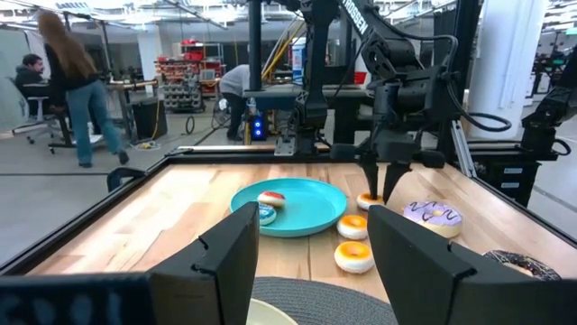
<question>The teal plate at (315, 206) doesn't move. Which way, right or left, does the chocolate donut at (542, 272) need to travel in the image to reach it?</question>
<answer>Left.</answer>
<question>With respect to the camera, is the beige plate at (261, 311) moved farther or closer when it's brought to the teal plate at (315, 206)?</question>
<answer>Farther.</answer>
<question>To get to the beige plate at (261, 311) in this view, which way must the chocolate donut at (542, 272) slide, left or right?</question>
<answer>Left.</answer>
